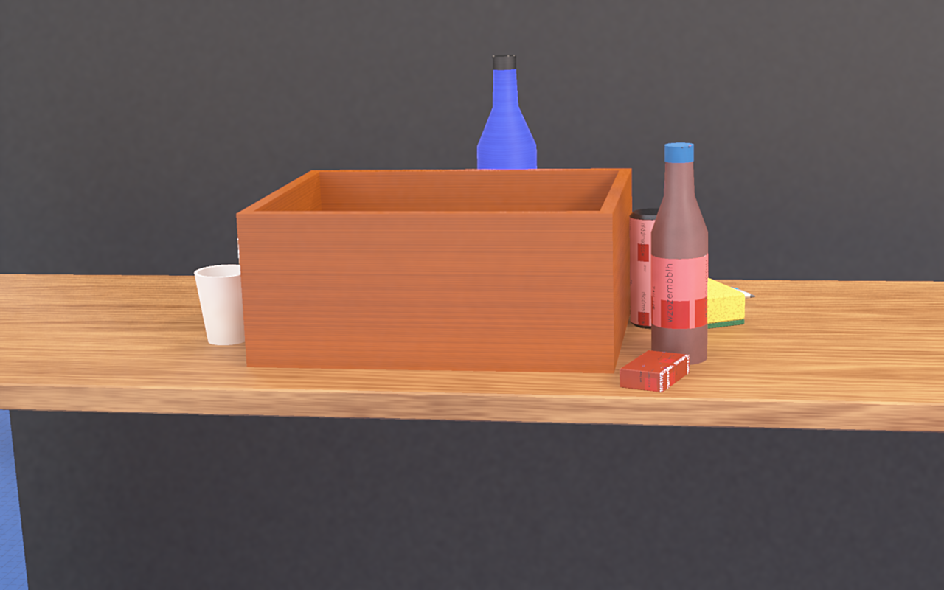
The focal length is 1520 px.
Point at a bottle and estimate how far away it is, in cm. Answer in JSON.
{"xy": [679, 262], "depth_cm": 158.5}
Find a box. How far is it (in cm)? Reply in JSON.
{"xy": [654, 371], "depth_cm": 152.2}
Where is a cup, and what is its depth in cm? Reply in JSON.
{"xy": [221, 303], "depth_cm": 173.4}
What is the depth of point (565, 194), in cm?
184.5
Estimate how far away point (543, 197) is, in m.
1.850
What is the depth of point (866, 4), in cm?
212.0
